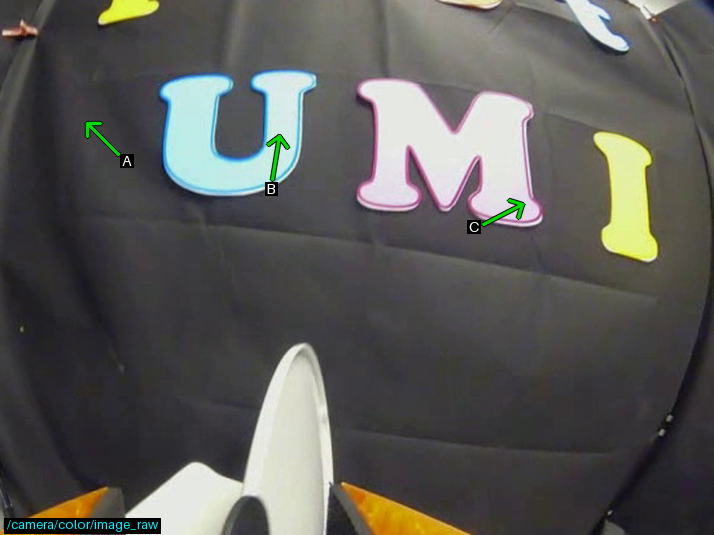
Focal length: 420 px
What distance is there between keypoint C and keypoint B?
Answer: 48.3 centimetres.
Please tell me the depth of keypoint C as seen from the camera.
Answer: 76.2 centimetres.
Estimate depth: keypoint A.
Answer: 81.5 centimetres.
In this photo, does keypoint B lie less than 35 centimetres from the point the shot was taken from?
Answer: No.
